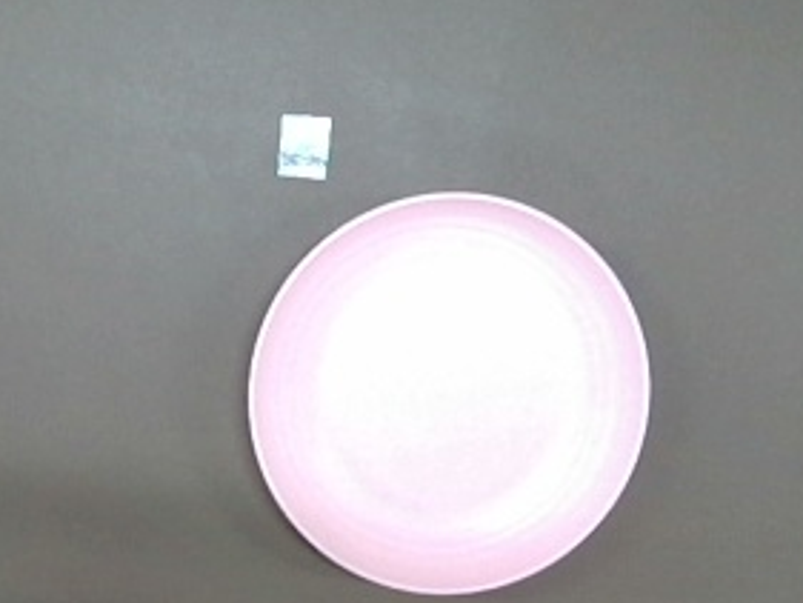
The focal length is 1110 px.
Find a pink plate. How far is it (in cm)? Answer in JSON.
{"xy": [452, 381], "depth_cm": 56.1}
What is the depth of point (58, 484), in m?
0.570
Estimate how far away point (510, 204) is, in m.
0.530
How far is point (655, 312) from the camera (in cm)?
56.5
